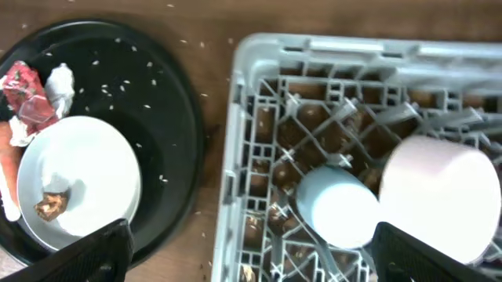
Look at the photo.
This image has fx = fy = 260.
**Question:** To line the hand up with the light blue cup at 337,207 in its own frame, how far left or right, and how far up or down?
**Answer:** It's 0.076 meters to the right and 0.072 meters down.

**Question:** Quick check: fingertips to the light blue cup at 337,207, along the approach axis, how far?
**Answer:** That'd be 0.103 meters.

